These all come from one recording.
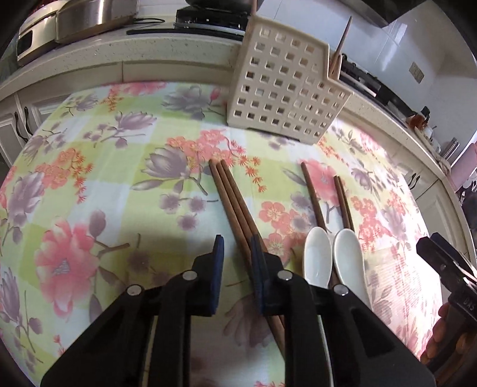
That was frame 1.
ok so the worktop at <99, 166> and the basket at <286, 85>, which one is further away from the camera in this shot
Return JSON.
{"estimate": "basket"}
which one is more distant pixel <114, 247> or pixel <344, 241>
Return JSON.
{"estimate": "pixel <344, 241>"}
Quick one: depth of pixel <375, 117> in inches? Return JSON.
{"estimate_in": 11.5}
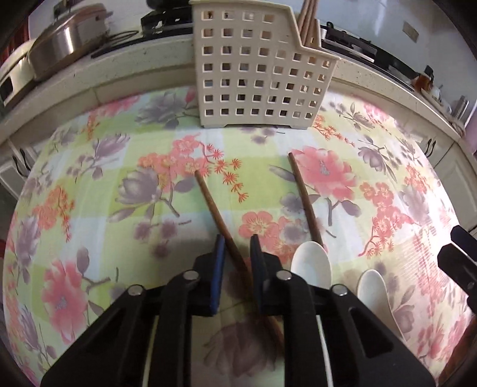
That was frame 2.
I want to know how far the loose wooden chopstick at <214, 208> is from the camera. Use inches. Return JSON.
{"estimate_in": 5.8}
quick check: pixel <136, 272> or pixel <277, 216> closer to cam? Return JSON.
{"estimate": "pixel <136, 272>"}
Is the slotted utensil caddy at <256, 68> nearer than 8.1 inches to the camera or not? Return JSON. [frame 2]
{"estimate": true}
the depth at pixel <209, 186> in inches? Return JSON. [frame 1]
{"estimate_in": 6.6}
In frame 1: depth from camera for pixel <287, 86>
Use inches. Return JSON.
{"estimate_in": 7.1}
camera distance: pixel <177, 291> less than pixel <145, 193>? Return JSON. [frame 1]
{"estimate": true}
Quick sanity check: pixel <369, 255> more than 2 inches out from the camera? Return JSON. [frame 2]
{"estimate": true}
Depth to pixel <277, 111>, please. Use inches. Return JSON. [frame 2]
{"estimate_in": 7.5}
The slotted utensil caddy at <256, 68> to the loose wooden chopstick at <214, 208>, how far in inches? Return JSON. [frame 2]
{"estimate_in": 5.4}
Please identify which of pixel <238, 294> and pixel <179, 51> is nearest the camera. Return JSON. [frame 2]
{"estimate": "pixel <238, 294>"}
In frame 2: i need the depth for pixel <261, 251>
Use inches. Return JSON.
{"estimate_in": 3.9}
